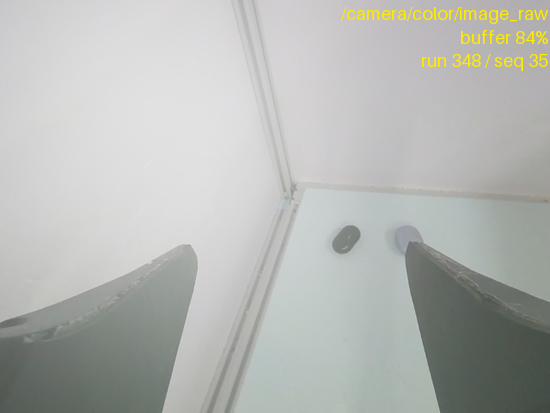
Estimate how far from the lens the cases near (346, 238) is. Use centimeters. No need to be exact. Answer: approx. 69 centimeters
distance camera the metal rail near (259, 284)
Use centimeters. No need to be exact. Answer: approx. 72 centimeters
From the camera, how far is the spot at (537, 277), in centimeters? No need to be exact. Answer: approx. 58 centimeters
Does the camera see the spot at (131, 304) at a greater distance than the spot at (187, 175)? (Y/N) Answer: N
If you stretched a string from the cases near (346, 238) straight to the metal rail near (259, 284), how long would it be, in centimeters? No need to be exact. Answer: approx. 19 centimeters
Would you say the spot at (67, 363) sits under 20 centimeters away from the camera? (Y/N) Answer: Y
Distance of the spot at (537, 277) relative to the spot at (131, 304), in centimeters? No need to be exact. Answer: approx. 69 centimeters
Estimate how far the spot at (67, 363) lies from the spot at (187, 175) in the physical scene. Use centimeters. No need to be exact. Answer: approx. 46 centimeters
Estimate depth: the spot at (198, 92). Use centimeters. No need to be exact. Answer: approx. 52 centimeters
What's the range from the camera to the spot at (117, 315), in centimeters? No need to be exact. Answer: approx. 9 centimeters
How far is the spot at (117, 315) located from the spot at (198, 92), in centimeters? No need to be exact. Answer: approx. 47 centimeters
